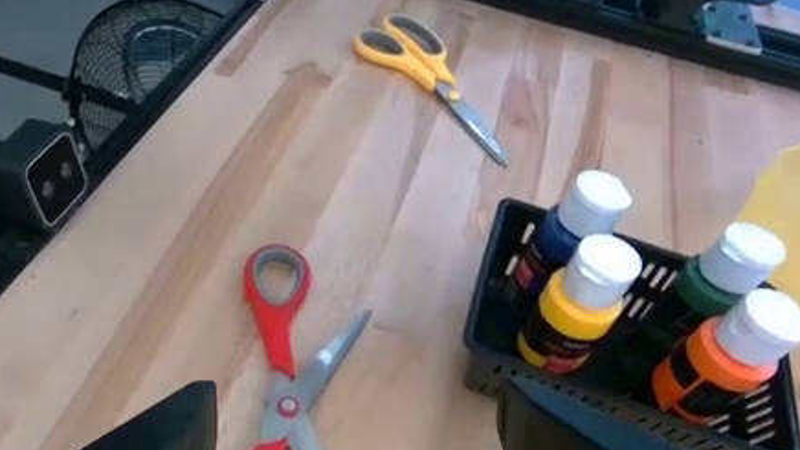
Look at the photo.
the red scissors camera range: 0.291 meters
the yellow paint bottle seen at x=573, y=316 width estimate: 0.031 meters
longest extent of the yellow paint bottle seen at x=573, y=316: 0.069 meters
